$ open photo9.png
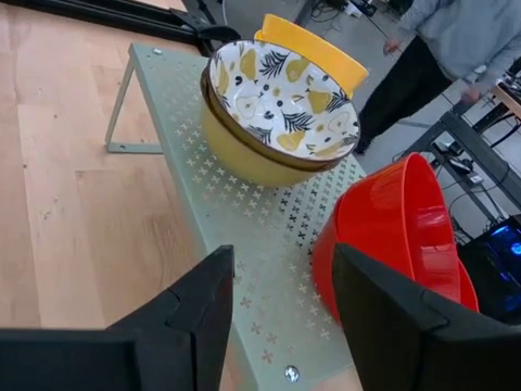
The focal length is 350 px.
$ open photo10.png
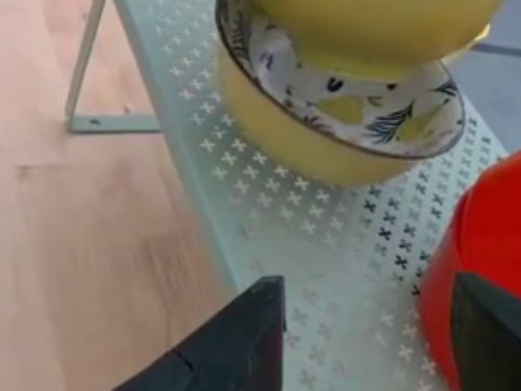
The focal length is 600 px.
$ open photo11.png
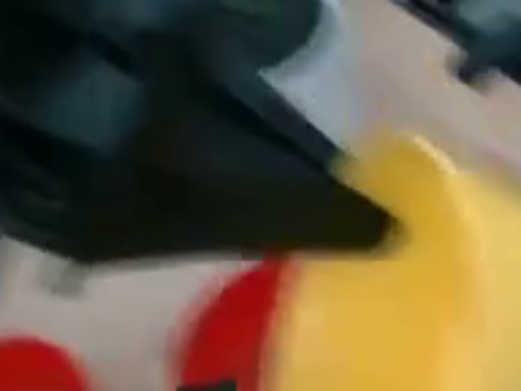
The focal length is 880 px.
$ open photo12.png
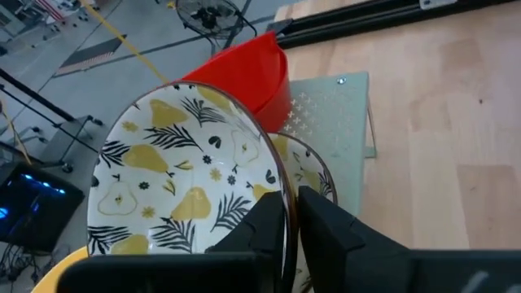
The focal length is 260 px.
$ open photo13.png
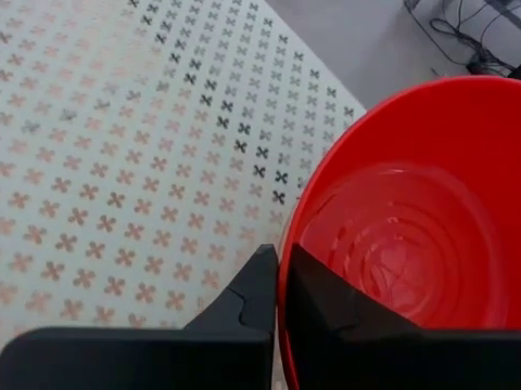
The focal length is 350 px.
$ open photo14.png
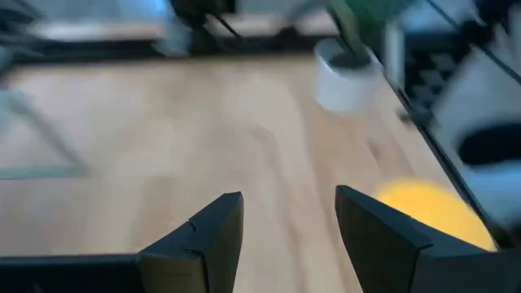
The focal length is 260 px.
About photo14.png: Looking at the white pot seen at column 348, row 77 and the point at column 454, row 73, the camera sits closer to the white pot seen at column 348, row 77.
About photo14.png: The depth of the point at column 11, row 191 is 0.343 m.
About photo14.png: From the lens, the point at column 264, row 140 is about 0.405 m away.
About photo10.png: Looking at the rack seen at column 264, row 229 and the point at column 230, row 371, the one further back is the rack seen at column 264, row 229.
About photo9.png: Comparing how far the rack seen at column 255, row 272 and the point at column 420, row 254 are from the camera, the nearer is the rack seen at column 255, row 272.
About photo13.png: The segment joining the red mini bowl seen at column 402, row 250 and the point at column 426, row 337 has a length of 0.111 m.
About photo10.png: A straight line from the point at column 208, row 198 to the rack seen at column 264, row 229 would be 0.026 m long.
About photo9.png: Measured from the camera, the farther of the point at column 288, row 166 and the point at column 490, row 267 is the point at column 490, row 267.
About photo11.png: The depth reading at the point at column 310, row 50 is 0.489 m.
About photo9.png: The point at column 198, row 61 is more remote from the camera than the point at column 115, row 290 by 0.048 m.
